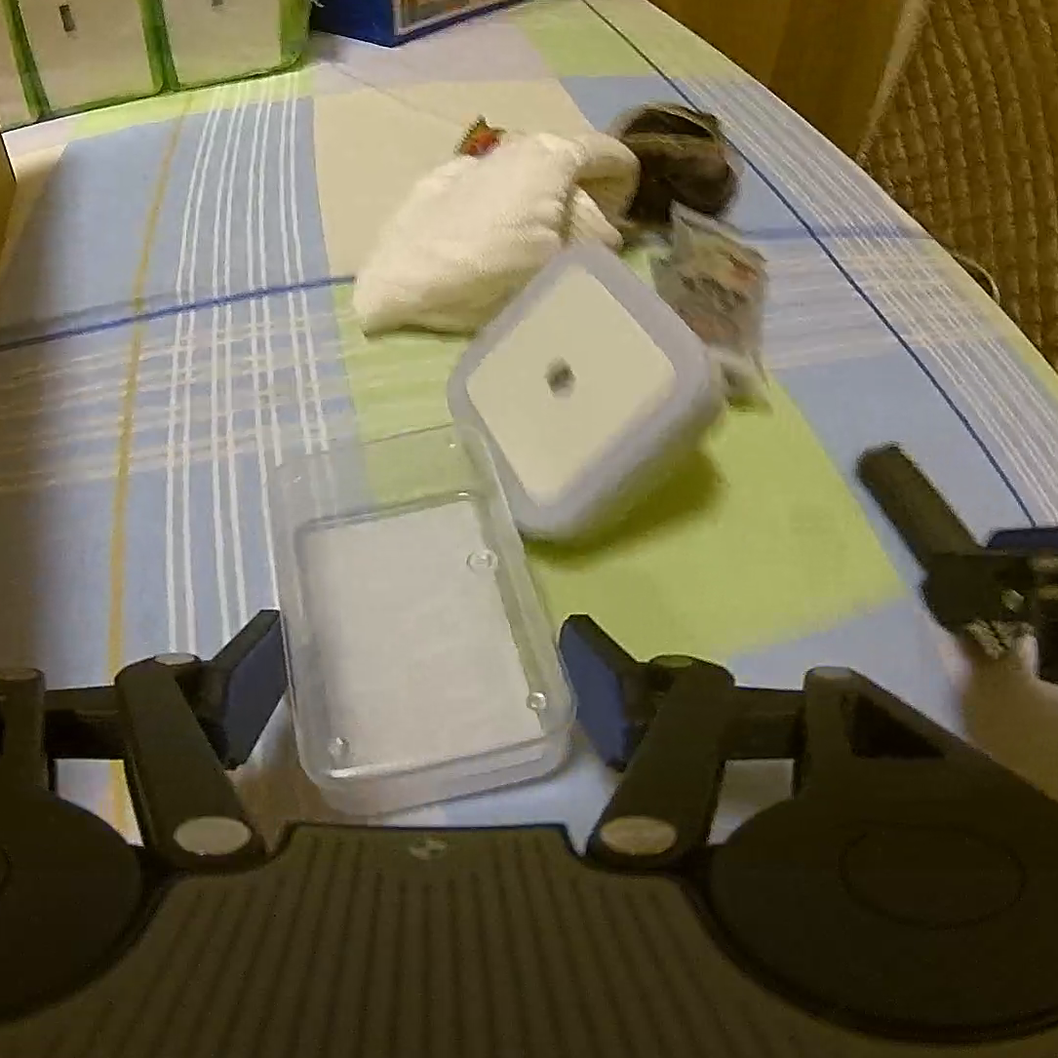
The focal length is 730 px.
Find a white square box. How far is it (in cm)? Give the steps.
Location: (583, 394)
Opposite edges: (500, 468), (672, 309)
Size in the image = √((672 − 500)² + (468 − 309)²) = 234 px
Actual size ≈ 6.0 cm
Distance from the camera = focal length × actual size / size in the image = 730 × 6.0 / 234 = 18.7 cm
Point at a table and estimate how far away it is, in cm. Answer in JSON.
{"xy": [213, 379], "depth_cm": 23.8}
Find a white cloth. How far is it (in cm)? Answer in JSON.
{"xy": [495, 233], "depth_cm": 22.0}
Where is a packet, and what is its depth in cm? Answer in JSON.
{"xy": [720, 292], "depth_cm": 23.4}
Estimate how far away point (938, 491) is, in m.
0.188
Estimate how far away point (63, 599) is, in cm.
18.4
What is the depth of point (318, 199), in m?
0.305
